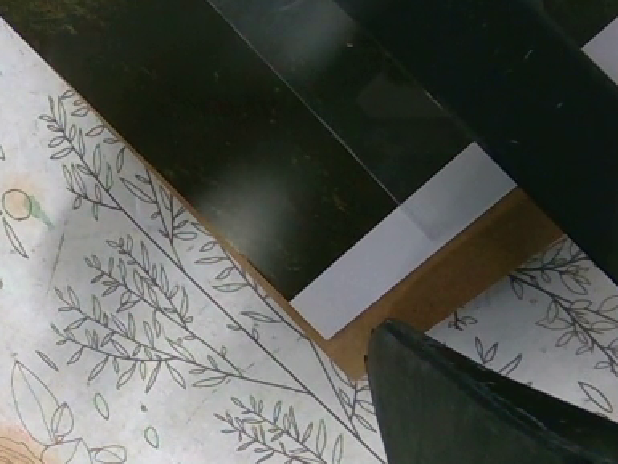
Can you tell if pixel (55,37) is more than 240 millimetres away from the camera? no
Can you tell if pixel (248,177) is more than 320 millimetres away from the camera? no
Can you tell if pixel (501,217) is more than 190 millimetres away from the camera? no
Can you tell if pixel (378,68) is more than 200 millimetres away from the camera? no
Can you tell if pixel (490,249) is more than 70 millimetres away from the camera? yes
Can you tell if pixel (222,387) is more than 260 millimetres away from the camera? no
